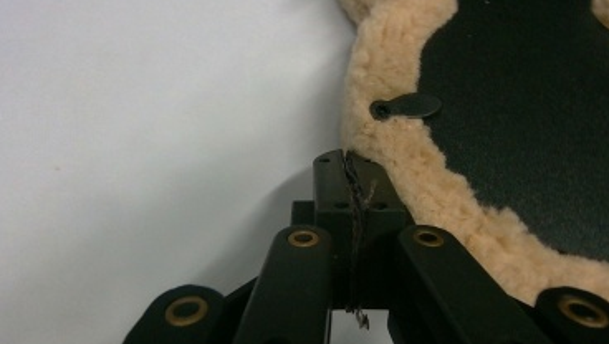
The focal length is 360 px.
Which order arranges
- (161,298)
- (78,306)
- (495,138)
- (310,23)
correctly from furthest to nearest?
(310,23) → (495,138) → (78,306) → (161,298)

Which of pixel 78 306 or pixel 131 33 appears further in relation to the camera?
pixel 131 33

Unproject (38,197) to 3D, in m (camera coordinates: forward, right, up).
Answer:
(0.110, -0.081, -0.008)

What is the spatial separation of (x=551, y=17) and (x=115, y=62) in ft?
0.63

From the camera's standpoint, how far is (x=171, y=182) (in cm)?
11.5

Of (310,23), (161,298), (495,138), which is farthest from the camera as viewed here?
(310,23)

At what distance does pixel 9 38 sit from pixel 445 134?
16.3 centimetres

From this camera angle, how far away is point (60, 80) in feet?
0.42

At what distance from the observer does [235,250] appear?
0.11 metres

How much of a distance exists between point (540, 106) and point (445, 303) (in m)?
0.11

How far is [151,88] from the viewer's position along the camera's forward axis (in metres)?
0.13

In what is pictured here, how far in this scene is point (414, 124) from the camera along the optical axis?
4.54 inches

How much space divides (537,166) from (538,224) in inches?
0.91

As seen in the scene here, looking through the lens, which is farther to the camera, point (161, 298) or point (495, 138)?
point (495, 138)

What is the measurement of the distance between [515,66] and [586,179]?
0.169 feet

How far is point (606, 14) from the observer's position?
0.544ft

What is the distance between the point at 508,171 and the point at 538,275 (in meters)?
0.03

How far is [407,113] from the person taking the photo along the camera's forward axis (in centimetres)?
11.7

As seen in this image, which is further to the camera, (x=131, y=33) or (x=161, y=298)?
(x=131, y=33)

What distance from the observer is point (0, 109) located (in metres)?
0.12

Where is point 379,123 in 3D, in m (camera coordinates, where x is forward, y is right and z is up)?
(0.110, 0.023, 0.015)

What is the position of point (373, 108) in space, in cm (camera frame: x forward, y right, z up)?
(11.2, 2.2, 2.0)

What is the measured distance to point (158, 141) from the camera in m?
0.12
